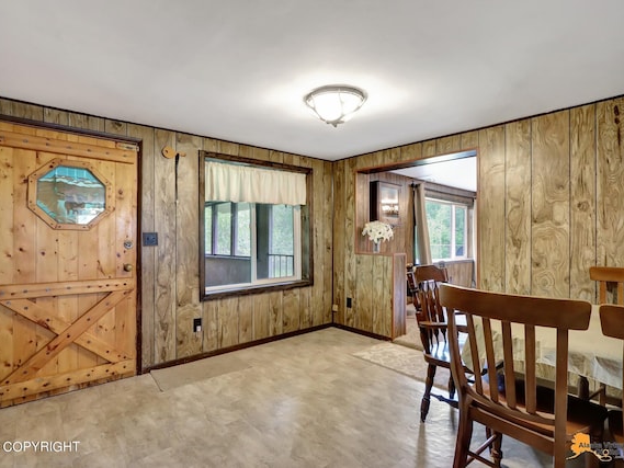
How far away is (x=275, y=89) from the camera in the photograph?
8.00 ft

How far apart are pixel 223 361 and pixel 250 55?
2871 millimetres

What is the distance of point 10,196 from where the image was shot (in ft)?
8.50

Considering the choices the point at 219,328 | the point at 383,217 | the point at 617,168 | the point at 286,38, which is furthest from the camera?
the point at 383,217

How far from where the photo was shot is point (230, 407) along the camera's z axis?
8.46 feet

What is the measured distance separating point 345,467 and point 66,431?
1.85 m

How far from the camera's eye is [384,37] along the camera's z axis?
1.80 meters

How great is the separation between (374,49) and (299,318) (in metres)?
3.39

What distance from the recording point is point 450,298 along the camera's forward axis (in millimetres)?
1485

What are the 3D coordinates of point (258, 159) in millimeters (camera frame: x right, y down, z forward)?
(-641, -889, 4065)

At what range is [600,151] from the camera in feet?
8.70

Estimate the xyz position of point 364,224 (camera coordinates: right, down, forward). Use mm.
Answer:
(727, -137, 4729)

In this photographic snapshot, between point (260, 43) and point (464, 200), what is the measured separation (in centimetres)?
699

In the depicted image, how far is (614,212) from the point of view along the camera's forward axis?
2593 mm

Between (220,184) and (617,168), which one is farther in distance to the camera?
(220,184)

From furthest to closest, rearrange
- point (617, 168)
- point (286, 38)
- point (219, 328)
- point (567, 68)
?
1. point (219, 328)
2. point (617, 168)
3. point (567, 68)
4. point (286, 38)

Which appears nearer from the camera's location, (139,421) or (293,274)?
(139,421)

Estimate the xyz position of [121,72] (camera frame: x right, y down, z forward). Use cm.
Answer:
(-123, -104, 219)

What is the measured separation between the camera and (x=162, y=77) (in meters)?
2.25

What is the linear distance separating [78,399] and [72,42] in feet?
8.42

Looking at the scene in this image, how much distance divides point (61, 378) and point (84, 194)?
5.05 ft

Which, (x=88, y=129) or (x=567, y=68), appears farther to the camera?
(x=88, y=129)

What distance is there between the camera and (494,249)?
10.6 ft
